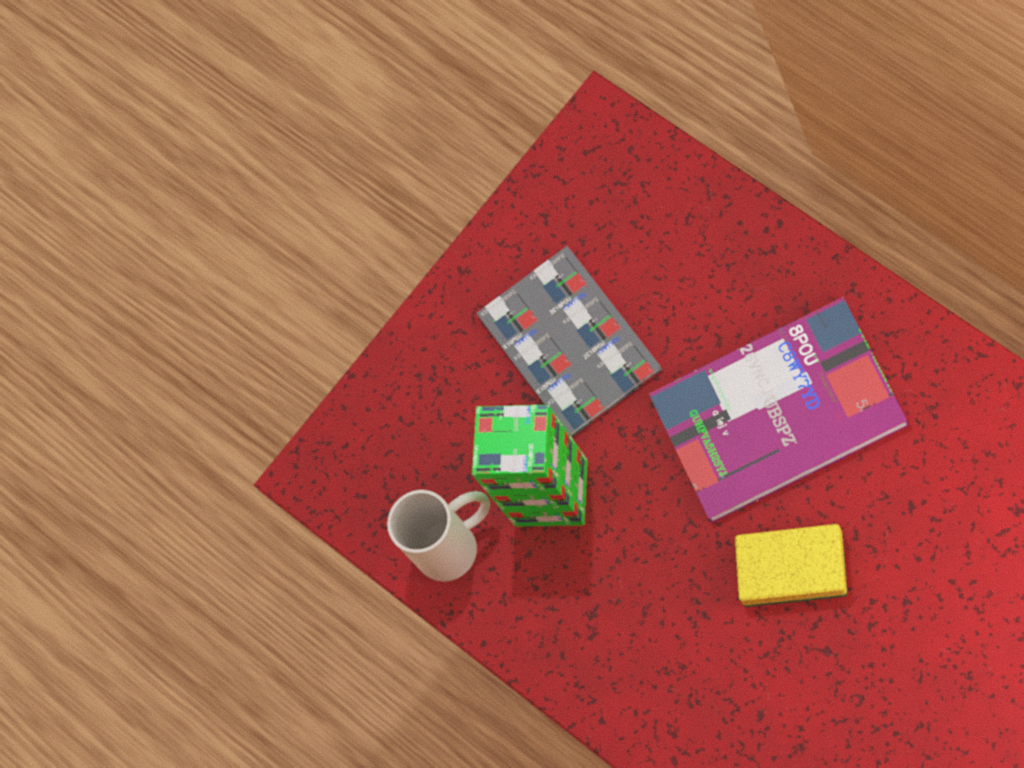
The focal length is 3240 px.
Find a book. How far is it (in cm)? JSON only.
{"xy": [569, 341], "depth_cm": 342.5}
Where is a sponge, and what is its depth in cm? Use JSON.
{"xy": [791, 565], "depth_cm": 326.7}
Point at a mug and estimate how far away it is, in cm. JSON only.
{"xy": [436, 532], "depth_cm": 339.8}
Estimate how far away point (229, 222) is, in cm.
437.0
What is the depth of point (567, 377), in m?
3.412
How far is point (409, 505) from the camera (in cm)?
332.8
